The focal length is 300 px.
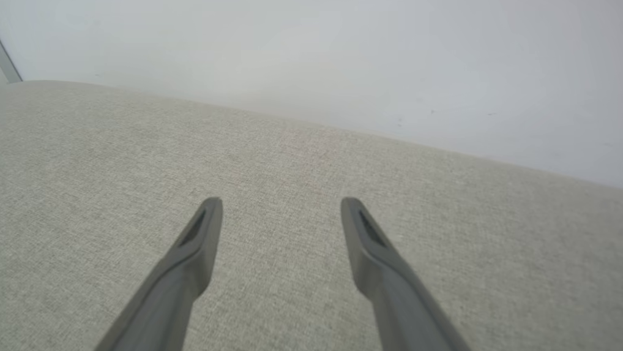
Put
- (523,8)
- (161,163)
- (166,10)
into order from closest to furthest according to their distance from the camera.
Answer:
(161,163)
(523,8)
(166,10)

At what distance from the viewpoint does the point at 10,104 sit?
1.132ft

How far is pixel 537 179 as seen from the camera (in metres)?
0.268

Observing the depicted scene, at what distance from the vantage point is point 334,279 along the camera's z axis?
0.167 metres

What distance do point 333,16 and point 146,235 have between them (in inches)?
14.24

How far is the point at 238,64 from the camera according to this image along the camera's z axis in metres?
0.489

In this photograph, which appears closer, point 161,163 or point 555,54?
point 161,163

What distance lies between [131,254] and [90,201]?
2.70 inches

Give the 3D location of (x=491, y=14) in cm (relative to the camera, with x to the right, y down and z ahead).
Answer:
(19.9, -18.0, 35.4)

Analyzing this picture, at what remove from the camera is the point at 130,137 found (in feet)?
0.918

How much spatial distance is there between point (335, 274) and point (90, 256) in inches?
5.88

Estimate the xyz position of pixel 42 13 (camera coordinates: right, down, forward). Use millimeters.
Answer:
(-566, -346, 564)

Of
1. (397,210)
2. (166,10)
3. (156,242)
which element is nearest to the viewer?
(156,242)

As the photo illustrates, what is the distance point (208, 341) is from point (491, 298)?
0.149m

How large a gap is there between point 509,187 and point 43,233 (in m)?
0.347

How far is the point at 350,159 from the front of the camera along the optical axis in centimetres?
27.0

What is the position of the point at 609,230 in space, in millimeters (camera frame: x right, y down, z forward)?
(207, 38, 217)

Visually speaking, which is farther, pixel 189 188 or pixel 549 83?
pixel 549 83

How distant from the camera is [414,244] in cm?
19.0

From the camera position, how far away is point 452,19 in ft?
1.210

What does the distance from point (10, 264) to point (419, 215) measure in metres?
0.267

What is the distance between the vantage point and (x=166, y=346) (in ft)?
0.190
